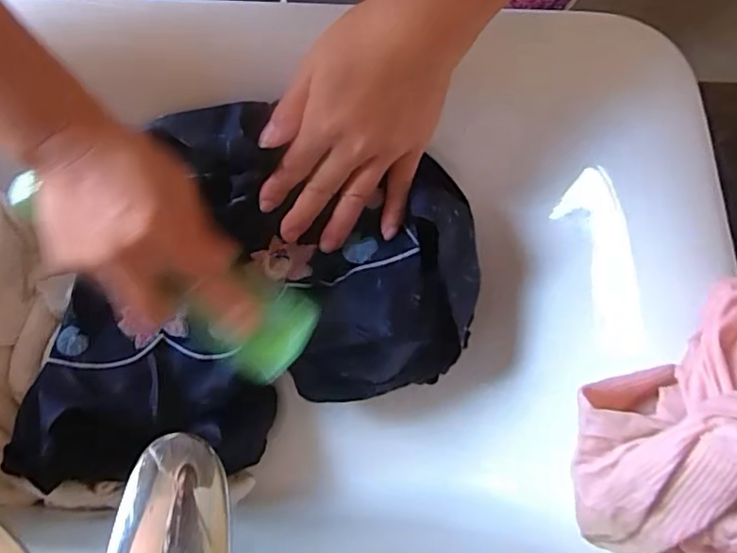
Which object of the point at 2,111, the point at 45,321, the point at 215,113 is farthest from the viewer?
the point at 45,321

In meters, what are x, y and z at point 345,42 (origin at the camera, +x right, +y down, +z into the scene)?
(-0.013, -0.123, 0.291)

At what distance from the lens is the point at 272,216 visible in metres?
0.364

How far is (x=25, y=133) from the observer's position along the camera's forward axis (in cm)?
26.6

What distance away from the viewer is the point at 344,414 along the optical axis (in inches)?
15.63

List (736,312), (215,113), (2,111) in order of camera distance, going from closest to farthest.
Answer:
(2,111) < (736,312) < (215,113)

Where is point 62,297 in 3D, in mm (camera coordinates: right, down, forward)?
(-204, 14, 362)

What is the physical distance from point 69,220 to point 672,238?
12.95 inches

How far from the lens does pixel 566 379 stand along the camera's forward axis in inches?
14.38

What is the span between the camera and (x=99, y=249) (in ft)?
0.913

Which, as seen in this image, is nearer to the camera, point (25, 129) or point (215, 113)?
point (25, 129)

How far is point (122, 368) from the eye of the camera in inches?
13.99

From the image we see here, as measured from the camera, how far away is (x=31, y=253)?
365 millimetres

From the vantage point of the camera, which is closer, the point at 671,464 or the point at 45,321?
the point at 671,464

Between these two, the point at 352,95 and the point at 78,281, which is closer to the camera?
the point at 352,95

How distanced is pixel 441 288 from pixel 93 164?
205 millimetres

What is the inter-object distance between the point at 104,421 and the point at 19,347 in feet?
0.240

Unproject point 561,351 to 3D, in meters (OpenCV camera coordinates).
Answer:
(0.108, 0.040, 0.371)

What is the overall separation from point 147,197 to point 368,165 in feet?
0.406

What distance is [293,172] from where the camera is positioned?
337 millimetres

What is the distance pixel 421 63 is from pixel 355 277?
13.6 centimetres

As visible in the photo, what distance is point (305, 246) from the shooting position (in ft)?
1.218

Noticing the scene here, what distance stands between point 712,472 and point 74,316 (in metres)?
0.338
